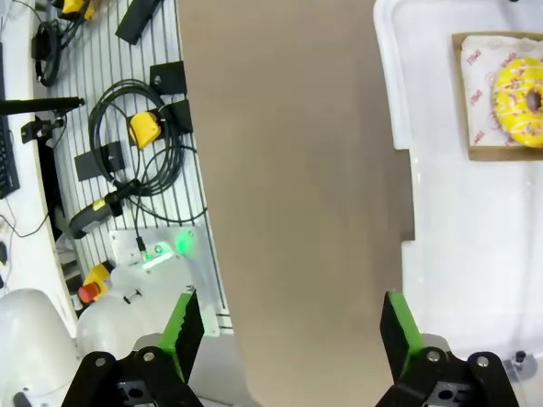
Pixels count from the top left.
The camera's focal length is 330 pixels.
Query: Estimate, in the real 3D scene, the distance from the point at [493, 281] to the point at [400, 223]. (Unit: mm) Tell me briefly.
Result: Close to 142 mm.
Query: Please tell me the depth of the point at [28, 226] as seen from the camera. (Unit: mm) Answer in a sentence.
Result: The depth is 711 mm.
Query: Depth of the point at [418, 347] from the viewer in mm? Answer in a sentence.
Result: Its depth is about 94 mm.
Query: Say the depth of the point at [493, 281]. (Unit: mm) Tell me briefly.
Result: Somewhere near 329 mm.
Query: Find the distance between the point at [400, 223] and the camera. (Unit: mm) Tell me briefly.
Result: Looks like 362 mm.
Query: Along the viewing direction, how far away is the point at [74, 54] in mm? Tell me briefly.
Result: Approximately 639 mm.
